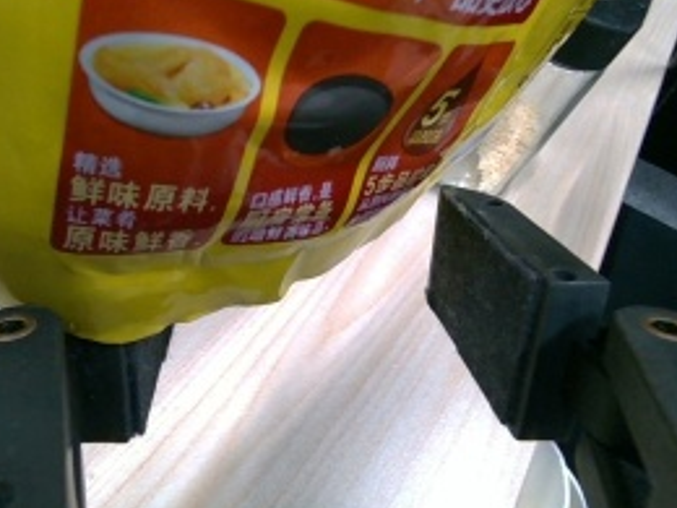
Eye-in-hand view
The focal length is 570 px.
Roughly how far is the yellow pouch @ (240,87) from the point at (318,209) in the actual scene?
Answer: 2.5 centimeters
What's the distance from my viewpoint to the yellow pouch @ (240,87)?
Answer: 5.6 centimeters
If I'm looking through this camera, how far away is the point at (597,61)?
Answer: 17.4 centimeters
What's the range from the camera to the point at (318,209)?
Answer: 7.8 centimeters
